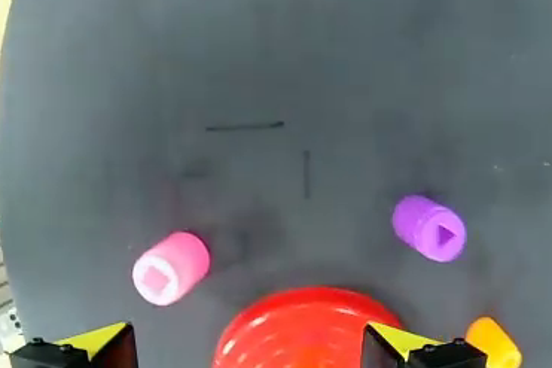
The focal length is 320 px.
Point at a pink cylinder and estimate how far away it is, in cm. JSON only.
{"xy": [173, 265], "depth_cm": 18.8}
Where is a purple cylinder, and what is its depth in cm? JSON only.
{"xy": [427, 227], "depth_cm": 16.3}
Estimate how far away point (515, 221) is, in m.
0.19
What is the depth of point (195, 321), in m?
0.25
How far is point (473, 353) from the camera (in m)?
0.07
